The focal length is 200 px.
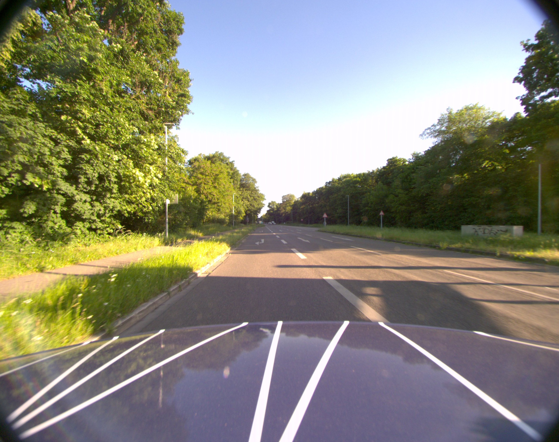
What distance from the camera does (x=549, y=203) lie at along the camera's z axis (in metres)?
17.3

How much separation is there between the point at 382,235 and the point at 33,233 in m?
18.5

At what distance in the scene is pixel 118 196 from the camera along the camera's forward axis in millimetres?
9840

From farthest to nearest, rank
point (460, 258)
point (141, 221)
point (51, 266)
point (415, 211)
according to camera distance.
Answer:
1. point (415, 211)
2. point (141, 221)
3. point (460, 258)
4. point (51, 266)

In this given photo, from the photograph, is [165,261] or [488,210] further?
[488,210]

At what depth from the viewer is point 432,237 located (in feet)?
41.7

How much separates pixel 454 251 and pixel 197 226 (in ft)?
83.1

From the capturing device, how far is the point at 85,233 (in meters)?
9.53

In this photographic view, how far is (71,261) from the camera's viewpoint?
6845 millimetres

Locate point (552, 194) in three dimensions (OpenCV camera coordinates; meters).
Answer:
(24.68, -2.60, 17.83)

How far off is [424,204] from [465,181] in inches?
264

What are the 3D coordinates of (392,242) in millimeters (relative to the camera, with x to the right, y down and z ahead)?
(7482, 1272, 13150)

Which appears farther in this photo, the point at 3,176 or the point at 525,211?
the point at 525,211

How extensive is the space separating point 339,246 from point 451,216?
24352 millimetres

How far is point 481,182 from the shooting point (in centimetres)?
2418

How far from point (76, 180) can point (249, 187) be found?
6227cm

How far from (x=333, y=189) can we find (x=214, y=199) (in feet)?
154

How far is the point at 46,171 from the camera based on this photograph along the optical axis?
27.0ft

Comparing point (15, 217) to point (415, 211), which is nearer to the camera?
point (15, 217)

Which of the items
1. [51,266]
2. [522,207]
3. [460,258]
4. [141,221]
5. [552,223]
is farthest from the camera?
[522,207]

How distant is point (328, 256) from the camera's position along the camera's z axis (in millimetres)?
9344

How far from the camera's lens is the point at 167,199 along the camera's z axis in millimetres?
13379

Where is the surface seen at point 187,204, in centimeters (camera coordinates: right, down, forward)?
(-903, -179, 1904)
